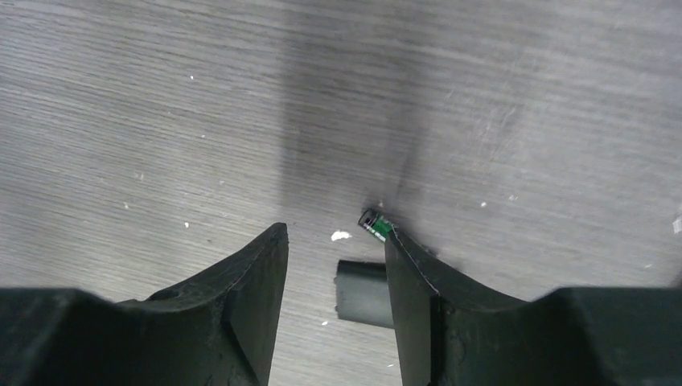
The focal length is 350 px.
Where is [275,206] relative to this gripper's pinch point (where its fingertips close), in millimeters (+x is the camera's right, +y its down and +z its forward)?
(-30, -11, 21)

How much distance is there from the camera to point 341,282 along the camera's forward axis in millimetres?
178

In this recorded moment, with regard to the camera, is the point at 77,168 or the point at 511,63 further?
the point at 77,168

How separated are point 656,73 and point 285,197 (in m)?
0.151

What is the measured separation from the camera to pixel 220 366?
6.8 centimetres

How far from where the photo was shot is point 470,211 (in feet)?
0.509

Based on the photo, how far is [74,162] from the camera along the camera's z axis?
0.178 metres

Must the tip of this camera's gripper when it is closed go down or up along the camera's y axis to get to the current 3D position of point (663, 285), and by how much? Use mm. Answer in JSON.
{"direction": "down", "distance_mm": 25}

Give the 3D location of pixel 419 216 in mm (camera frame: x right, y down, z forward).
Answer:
(35, 10, 161)

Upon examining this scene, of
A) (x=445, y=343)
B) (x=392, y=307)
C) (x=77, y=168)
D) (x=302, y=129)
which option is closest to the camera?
(x=445, y=343)

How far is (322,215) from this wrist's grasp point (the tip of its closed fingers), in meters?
0.021

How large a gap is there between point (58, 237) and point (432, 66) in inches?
9.02

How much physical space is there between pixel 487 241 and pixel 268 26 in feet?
0.433

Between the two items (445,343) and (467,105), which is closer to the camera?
(445,343)

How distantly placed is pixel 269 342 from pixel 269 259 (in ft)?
0.090

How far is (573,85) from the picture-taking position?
0.413 ft

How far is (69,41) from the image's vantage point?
149 mm

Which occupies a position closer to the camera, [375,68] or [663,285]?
[375,68]

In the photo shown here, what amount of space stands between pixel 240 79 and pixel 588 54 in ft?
0.429

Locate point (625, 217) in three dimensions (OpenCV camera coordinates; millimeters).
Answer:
(119, 10, 145)

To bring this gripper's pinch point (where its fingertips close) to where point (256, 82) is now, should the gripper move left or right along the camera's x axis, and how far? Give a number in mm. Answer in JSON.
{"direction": "left", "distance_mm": 33}

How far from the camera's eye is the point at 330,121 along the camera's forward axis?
0.481 feet

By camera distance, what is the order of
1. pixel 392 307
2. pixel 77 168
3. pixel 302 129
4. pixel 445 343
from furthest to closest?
1. pixel 77 168
2. pixel 302 129
3. pixel 392 307
4. pixel 445 343

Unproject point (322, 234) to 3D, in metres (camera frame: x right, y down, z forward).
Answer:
(-0.010, 0.020, 0.174)

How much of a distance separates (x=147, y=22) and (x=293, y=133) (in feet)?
0.241

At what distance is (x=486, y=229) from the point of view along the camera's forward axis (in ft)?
0.518

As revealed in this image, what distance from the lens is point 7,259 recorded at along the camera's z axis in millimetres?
222
